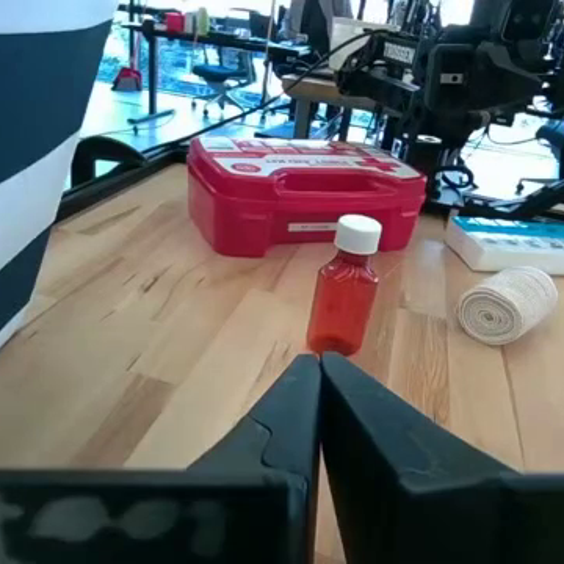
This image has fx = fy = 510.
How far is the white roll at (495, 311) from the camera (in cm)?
44.9
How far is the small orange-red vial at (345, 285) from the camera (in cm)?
38.0
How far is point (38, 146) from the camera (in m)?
0.251
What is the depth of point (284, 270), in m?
0.520
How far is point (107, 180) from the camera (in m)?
0.647
